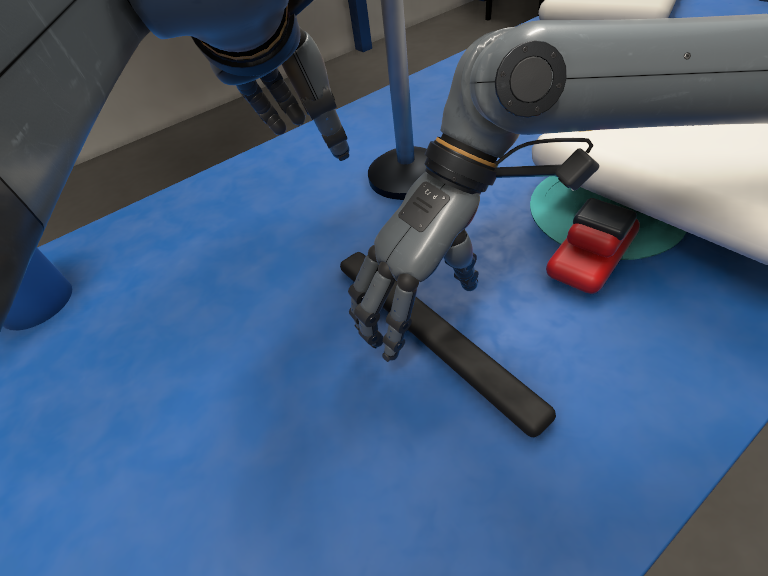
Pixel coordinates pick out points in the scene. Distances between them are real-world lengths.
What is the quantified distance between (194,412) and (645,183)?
1.694ft

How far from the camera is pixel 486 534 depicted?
1.164 feet

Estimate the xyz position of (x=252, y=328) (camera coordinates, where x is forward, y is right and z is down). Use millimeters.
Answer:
(522, -153, 47)

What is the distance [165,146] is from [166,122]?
23.4 centimetres

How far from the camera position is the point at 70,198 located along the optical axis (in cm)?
223.0

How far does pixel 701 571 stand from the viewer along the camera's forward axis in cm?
95.4

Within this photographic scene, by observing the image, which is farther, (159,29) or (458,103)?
(458,103)

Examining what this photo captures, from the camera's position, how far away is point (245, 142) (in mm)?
2404

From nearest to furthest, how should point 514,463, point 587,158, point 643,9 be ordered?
1. point 587,158
2. point 514,463
3. point 643,9

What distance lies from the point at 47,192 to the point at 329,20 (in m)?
3.245

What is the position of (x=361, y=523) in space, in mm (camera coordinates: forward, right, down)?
(370, -19, 194)

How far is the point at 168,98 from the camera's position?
254.9 centimetres

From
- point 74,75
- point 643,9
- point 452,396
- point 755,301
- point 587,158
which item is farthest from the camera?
point 643,9

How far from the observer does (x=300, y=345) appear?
498 mm

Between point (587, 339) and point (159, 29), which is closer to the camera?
point (159, 29)

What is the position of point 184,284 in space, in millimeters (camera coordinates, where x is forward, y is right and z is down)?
(585, -259, -5)

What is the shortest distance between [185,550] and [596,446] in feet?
1.173

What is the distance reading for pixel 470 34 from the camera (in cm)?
303.4

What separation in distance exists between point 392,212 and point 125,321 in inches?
14.57

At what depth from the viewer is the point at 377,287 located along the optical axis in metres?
0.403

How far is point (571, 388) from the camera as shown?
428 mm

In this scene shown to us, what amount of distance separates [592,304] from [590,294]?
1.4 cm

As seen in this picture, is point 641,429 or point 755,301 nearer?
point 641,429
